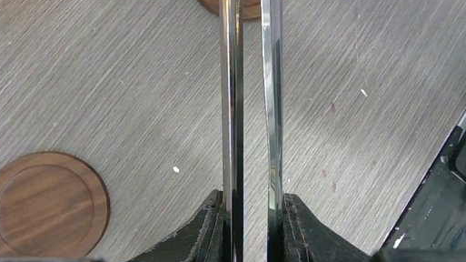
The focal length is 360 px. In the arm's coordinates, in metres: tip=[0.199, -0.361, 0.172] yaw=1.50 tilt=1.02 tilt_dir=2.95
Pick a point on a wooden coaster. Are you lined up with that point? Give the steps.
Wooden coaster: pixel (45, 204)
Spot straight below the gripper: (221, 202)
Error right in the image ≈ -0.133 m
Error up in the image ≈ -0.001 m
Image right, in the arm's axes = (cos(yaw), sin(yaw)) = (cos(1.50), sin(1.50)) = (0.071, 0.997)
Image up, in the arm's axes = (-sin(yaw), cos(yaw)) = (-0.997, 0.071)
Move = error right * image right + error up * image up = -0.133 * (0.071, 0.997) + (-0.001) * (-0.997, 0.071) = (-0.008, -0.133) m
Goal = tip + move = (0.199, -0.361) + (-0.008, -0.133) = (0.191, -0.494) m
Length of the move = sqrt((-0.008)^2 + (-0.133)^2) = 0.133 m
Lined up (within 0.02 m)? 0.133 >= 0.02, so no
